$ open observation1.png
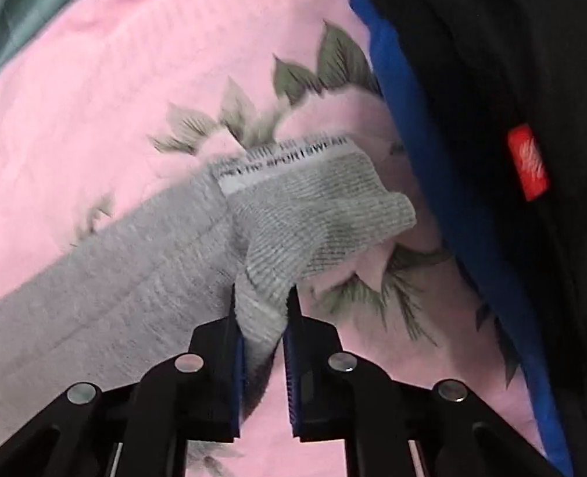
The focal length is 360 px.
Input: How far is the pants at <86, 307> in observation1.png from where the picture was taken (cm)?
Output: 15.0 centimeters
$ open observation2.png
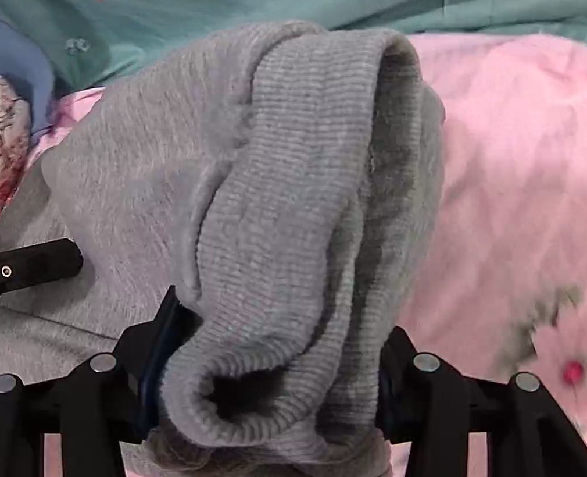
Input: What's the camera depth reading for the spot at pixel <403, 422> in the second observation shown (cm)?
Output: 6.8 centimeters
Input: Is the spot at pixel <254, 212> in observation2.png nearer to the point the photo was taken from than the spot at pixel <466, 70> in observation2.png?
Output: yes
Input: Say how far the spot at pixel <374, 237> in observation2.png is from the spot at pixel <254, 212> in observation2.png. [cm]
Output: 3.2 centimeters
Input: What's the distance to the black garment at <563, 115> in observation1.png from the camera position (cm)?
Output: 7.6 centimeters
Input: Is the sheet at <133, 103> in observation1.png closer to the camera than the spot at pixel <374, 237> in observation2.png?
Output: no
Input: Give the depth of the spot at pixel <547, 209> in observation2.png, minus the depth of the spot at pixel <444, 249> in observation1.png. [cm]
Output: 5.6 centimeters
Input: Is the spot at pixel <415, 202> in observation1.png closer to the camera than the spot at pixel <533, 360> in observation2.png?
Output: yes
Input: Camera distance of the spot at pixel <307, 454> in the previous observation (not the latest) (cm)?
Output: 12.2 centimeters
